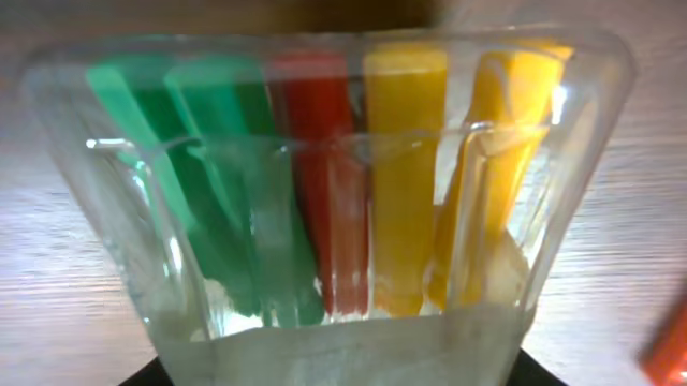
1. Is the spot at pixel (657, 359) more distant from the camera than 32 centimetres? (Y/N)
N
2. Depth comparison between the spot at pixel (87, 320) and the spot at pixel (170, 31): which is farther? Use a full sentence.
Of the spot at pixel (87, 320) and the spot at pixel (170, 31), the one farther from the camera is the spot at pixel (87, 320).
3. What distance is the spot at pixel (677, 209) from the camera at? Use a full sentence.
The spot at pixel (677, 209) appears at a camera distance of 9.4 centimetres.
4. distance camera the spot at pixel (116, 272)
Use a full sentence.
From the lens, the spot at pixel (116, 272) is about 11.1 centimetres away.
